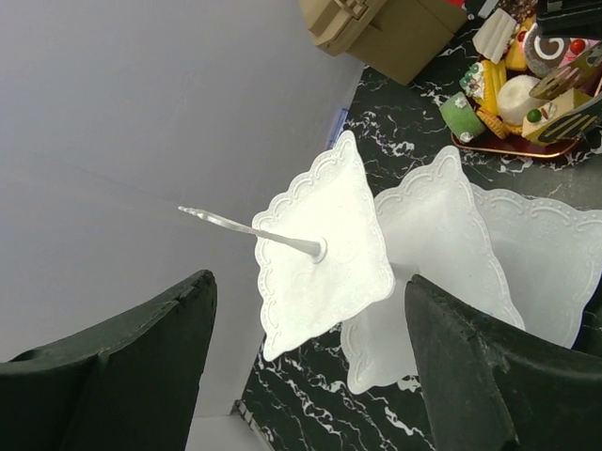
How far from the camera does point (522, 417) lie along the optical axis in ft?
0.21

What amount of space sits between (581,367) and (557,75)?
450mm

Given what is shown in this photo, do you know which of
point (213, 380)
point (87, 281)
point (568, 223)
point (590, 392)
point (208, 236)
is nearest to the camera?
point (590, 392)

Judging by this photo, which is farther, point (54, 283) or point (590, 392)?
point (54, 283)

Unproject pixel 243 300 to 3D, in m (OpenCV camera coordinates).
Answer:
(-0.115, 0.150, 0.820)

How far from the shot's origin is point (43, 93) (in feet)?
1.92

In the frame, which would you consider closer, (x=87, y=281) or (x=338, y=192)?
(x=338, y=192)

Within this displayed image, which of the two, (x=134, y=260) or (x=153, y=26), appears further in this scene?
(x=134, y=260)

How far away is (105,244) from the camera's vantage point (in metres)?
0.67

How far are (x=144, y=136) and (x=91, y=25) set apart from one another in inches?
6.60

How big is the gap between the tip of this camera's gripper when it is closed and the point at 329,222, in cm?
18.3

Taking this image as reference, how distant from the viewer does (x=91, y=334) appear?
0.09m

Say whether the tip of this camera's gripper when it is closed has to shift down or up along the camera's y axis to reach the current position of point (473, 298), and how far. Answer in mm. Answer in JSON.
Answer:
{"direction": "down", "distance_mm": 43}

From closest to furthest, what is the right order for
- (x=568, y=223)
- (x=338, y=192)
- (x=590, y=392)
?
(x=590, y=392) → (x=338, y=192) → (x=568, y=223)

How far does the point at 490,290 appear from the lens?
1.075ft

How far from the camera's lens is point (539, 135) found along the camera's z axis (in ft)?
1.41

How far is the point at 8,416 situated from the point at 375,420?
22.72 inches

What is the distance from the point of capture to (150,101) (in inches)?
25.66

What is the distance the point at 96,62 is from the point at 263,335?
22.21 inches

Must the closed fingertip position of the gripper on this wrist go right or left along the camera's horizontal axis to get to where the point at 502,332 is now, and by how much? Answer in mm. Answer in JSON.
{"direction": "right", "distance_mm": 41}

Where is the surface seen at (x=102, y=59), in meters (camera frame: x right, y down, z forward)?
(-0.292, -0.245, 0.609)

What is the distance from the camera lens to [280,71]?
736 millimetres

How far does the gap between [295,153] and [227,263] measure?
0.818ft

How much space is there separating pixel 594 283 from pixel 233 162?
22.42 inches

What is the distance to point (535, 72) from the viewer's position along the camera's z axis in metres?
0.47

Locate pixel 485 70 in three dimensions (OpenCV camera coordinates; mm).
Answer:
(229, -191, 494)

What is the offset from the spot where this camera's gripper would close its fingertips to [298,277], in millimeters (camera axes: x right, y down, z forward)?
(-5, 25, 194)
